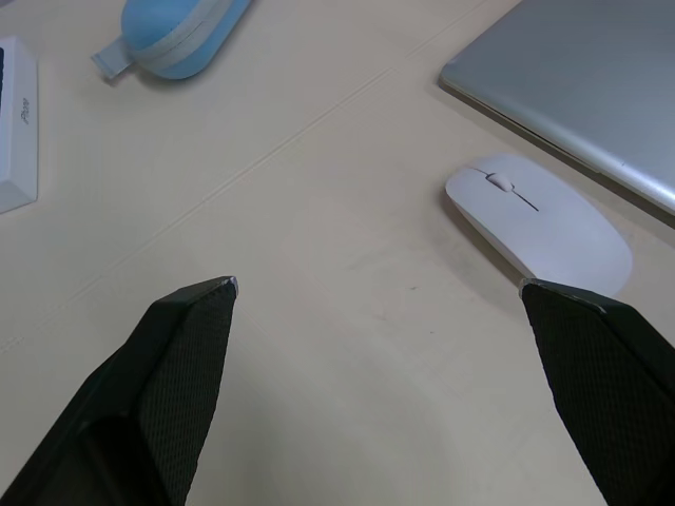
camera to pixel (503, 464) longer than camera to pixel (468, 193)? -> No.
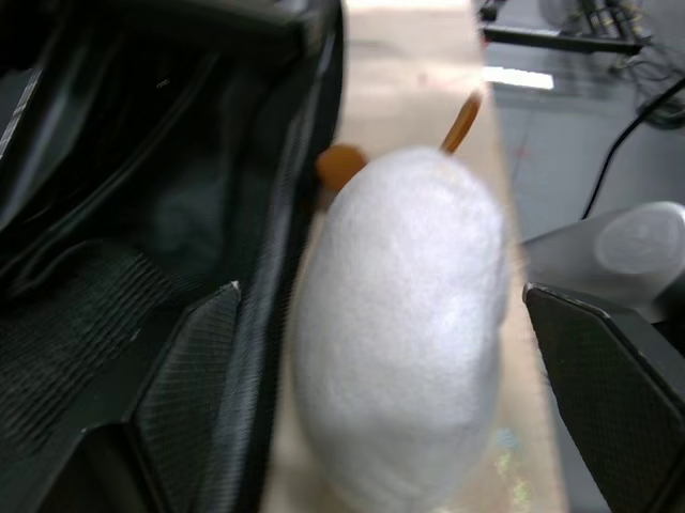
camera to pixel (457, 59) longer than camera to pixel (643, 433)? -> Yes.
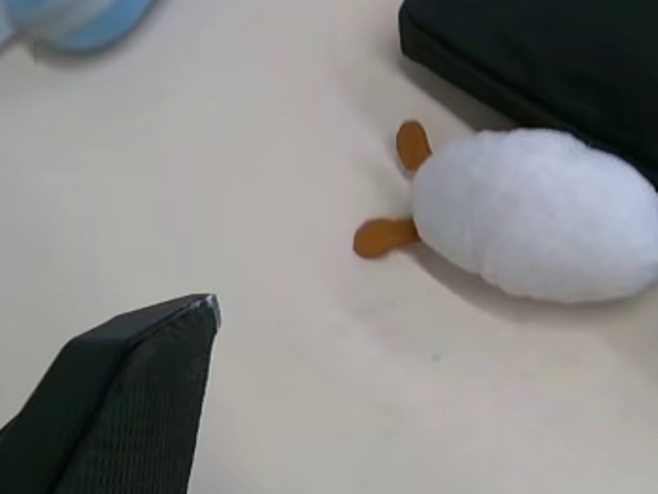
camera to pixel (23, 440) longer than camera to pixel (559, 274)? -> No.
